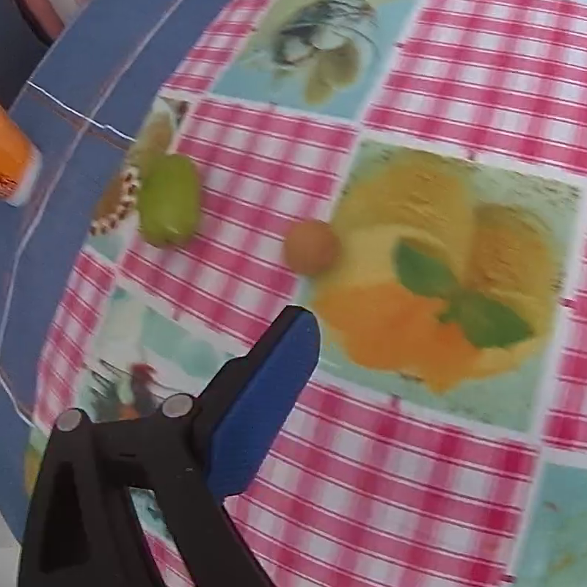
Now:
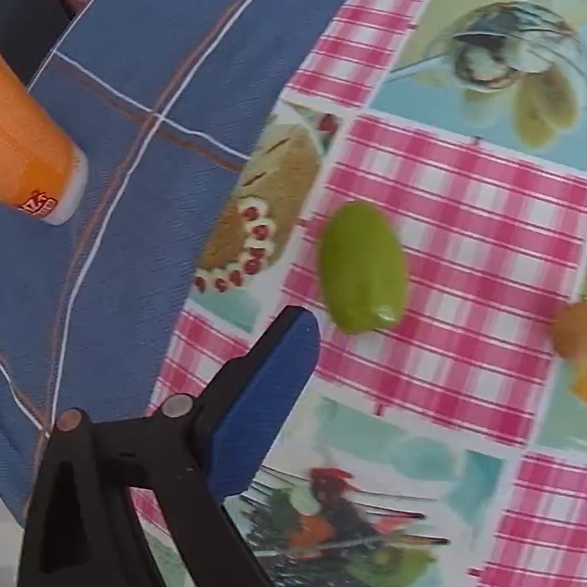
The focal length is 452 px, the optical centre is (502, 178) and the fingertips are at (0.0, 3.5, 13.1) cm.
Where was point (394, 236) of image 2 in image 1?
[204, 182]
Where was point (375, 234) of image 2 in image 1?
[172, 174]
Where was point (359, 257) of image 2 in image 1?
[159, 190]
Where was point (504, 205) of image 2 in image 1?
[283, 153]
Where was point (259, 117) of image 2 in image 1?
[143, 110]
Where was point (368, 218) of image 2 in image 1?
[172, 163]
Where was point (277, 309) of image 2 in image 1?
[132, 243]
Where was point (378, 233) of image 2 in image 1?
[176, 174]
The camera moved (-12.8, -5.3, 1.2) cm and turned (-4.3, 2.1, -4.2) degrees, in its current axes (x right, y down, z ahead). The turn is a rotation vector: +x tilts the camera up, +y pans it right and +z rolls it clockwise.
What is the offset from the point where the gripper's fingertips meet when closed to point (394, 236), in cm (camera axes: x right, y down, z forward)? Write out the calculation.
In image 1: (204, 182)
Lens distortion: too large to triangulate
Depth by eye ≈ 17.8 cm
Right of the camera ≈ -4.4 cm
Down from the camera ≈ 2.4 cm
From the fingertips = (right, down, depth) − fingertips = (-4.4, 2.4, 17.8) − (0.0, 3.5, 13.1) = (-4.4, -1.1, 4.7) cm
Is that point where the fingertips would close? no
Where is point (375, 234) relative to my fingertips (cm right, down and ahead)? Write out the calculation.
In image 1: (172, 174)
Lens distortion: too large to triangulate
Depth by eye ≈ 17.1 cm
Right of the camera ≈ -5.0 cm
Down from the camera ≈ 2.2 cm
From the fingertips = (right, down, depth) − fingertips = (-5.0, 2.2, 17.1) − (0.0, 3.5, 13.1) = (-5.0, -1.3, 4.0) cm
Is that point where the fingertips would close? no
